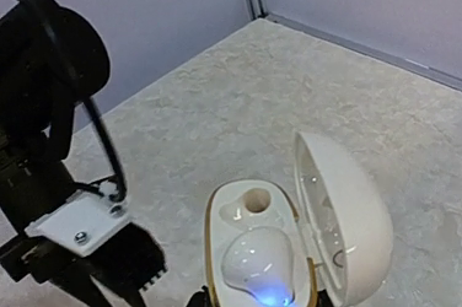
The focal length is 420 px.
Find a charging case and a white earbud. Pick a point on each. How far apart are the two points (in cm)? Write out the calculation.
Charging case: pixel (338, 233), depth ≈ 7.7 cm
White earbud: pixel (259, 258), depth ≈ 7.7 cm
Difference across the image ≈ 1.6 cm
Depth difference = 7.7 - 7.7 = 0.0 cm
Distance = sqrt(difference across the image^2 + depth difference^2) = sqrt(1.6^2 + 0.0^2) = 1.6 cm
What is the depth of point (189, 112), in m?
0.66
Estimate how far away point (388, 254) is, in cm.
7.6
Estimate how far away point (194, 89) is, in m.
0.71
